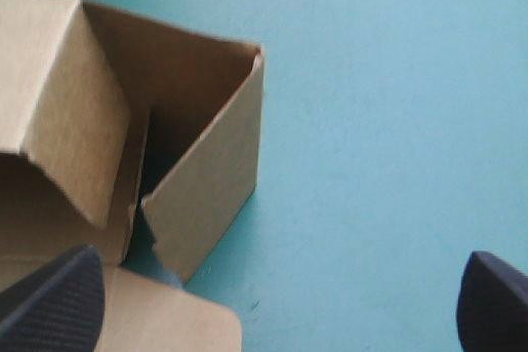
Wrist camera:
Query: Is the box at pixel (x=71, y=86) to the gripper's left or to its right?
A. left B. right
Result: A.
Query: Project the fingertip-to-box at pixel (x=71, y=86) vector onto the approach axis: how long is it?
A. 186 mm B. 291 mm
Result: A.
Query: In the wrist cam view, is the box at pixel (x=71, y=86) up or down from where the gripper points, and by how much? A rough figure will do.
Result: Up 3 mm
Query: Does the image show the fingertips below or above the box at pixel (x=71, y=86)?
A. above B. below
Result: B.
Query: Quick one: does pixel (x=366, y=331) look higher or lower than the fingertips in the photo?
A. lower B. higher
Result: A.
